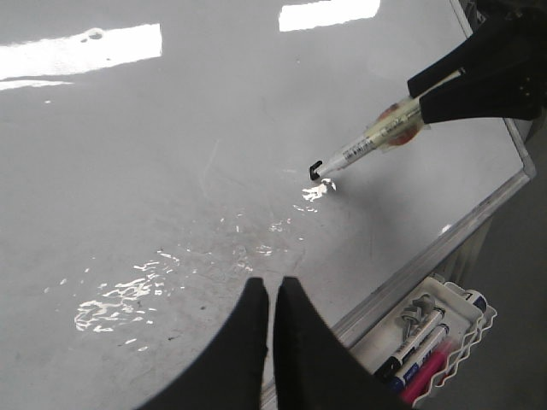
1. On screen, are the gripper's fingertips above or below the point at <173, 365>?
above
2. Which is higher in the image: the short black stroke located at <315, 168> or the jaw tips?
the short black stroke located at <315, 168>
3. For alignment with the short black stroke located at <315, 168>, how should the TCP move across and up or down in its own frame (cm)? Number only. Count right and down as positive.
3.8, 3.5
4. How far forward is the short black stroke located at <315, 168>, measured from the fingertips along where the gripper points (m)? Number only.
0.233
